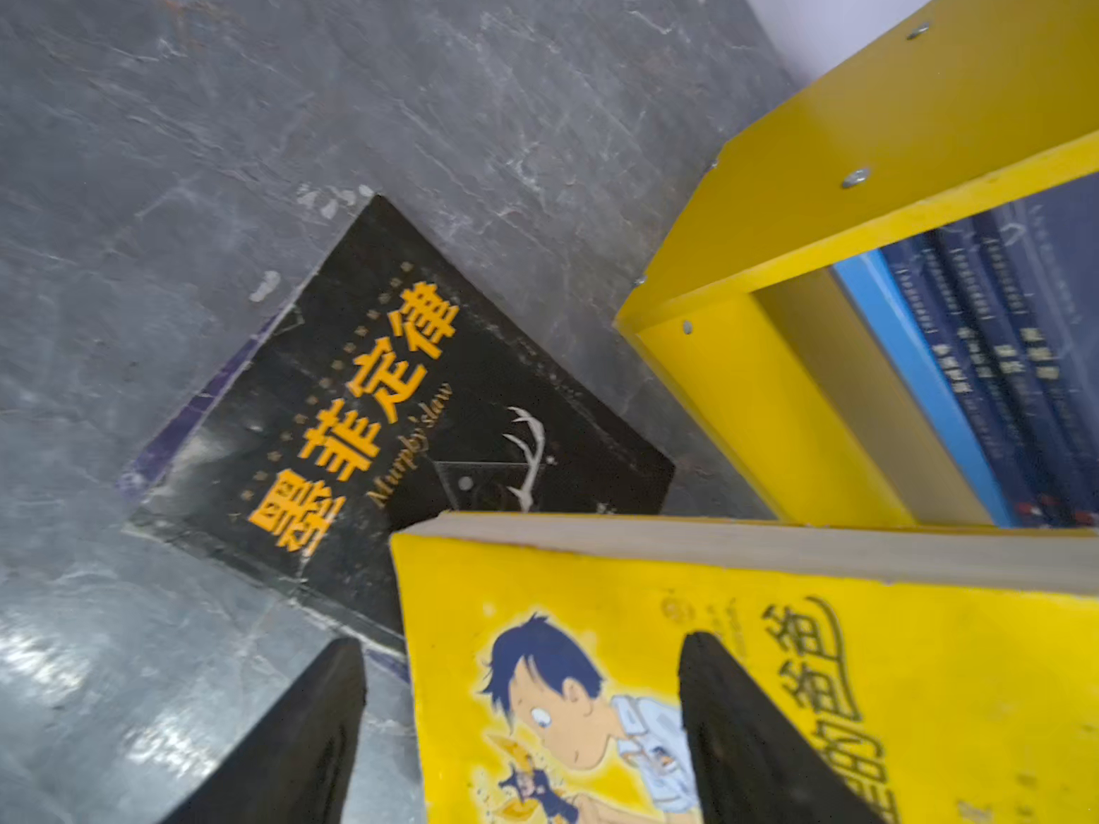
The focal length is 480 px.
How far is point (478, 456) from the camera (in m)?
0.23
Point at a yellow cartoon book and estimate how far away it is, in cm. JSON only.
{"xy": [968, 667], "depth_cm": 10.7}
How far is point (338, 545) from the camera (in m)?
0.20
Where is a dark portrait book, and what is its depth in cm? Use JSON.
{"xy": [394, 410], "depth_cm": 20.7}
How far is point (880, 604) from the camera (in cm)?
11.2
